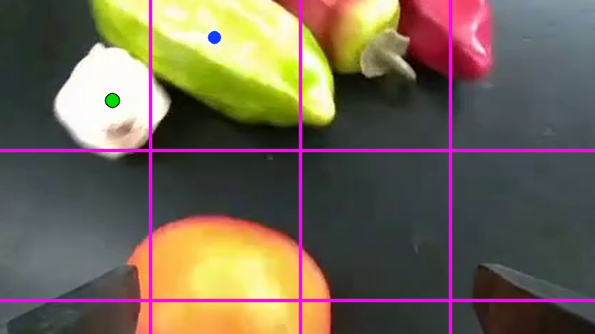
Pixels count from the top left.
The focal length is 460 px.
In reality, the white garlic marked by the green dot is 42 mm wide.
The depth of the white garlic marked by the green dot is 187 mm.
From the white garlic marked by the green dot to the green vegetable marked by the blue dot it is 49 mm.
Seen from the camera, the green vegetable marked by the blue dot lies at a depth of 177 mm.
